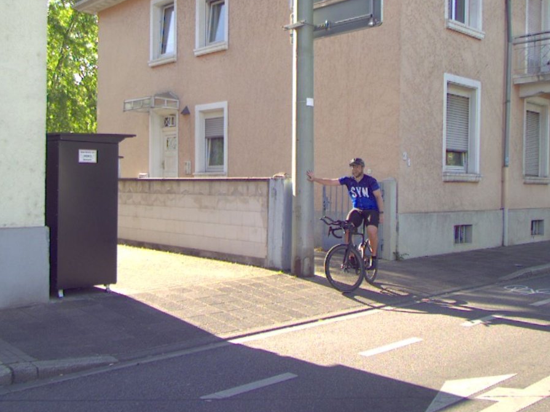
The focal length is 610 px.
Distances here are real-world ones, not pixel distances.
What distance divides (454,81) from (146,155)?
29.8 ft

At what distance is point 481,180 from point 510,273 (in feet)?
13.0

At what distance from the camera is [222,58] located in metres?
16.0

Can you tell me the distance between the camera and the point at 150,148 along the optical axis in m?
18.3

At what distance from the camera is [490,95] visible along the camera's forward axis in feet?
50.0

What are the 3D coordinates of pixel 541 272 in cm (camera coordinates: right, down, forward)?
(479, 116, 1189)

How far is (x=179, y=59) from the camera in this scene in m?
17.2

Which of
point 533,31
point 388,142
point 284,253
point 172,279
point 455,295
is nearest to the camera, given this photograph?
point 172,279

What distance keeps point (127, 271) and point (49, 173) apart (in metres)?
2.46

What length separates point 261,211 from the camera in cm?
1035

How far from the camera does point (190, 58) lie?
55.3 feet

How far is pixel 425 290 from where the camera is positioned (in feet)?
31.2

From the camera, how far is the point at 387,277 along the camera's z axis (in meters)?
10.3

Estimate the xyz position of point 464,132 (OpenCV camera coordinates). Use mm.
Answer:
(4353, -1666, 14820)

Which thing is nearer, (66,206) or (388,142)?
(66,206)

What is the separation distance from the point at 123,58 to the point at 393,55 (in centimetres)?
996

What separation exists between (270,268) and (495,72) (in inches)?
340

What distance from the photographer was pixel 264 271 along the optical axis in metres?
9.60

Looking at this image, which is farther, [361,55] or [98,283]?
[361,55]

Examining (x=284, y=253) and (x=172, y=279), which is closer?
(x=172, y=279)

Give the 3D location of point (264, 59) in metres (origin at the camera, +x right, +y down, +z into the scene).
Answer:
(-0.29, -3.45, 14.92)

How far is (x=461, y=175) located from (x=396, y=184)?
2.49 meters

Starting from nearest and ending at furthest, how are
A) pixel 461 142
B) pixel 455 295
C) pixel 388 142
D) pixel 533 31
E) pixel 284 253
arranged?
pixel 455 295, pixel 284 253, pixel 388 142, pixel 461 142, pixel 533 31
